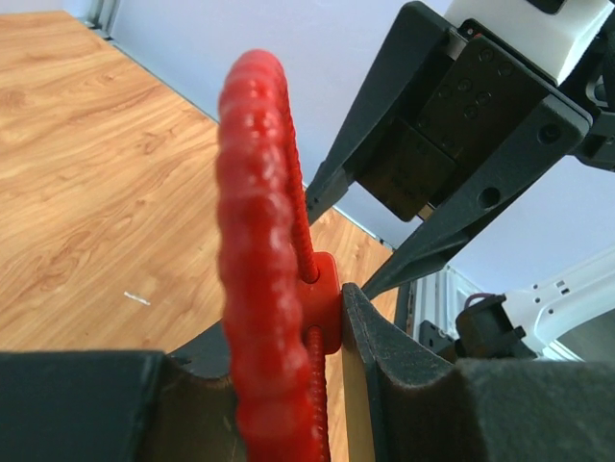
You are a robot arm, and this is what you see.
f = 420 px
Query: Camera distance of point [202, 238]?
A) 0.510 metres
B) 0.763 metres
C) 0.229 metres
D) 0.341 metres
Result: A)
Query: distance from camera to point [212, 231]?
A) 0.816 metres
B) 0.528 metres
C) 0.342 metres
Result: B)
Query: Who's farther from the camera here, point [588, 74] or point [475, 71]?
A) point [475, 71]
B) point [588, 74]
Result: B)
Query: Estimate the distance from the camera to point [126, 412].
A) 0.061 metres
B) 0.032 metres
Result: B)
Query: Identify the one closer to the camera: point [349, 321] or point [286, 59].
A) point [286, 59]
B) point [349, 321]
Result: B)
Query: Calculate the distance from point [212, 231] to point [126, 412].
A) 2.368 metres
B) 0.507 metres
C) 1.096 metres
Result: B)
